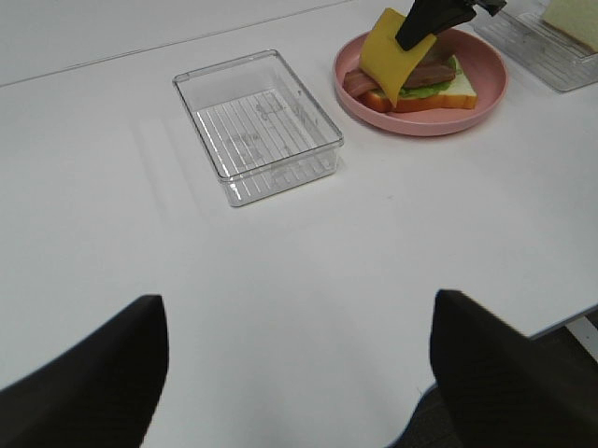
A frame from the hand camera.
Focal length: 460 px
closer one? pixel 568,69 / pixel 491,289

pixel 491,289

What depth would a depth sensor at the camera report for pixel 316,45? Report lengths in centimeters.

66.8 centimeters

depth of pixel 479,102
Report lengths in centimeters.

55.6 centimeters

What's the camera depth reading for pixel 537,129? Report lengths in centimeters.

53.5 centimeters

